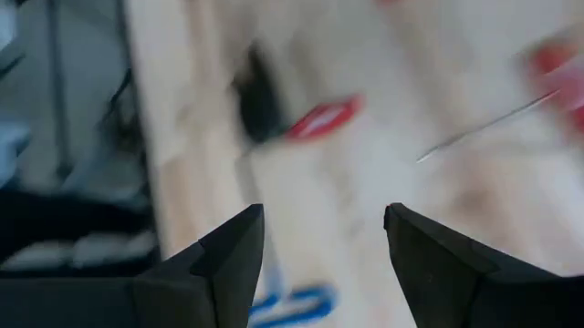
Q1. What's the z-distance of point (569, 220) from the camera?
A1. 21.8 cm

Q2. What's the z-distance of point (308, 283) from the camera?
A2. 28.4 cm

Q3. What's the z-distance of point (198, 17) from the camera?
A3. 39.5 cm

Q4. What's the z-distance of point (300, 14) from the camera?
A4. 33.4 cm

Q5. What's the z-distance of point (208, 148) from the camera?
A5. 35.4 cm

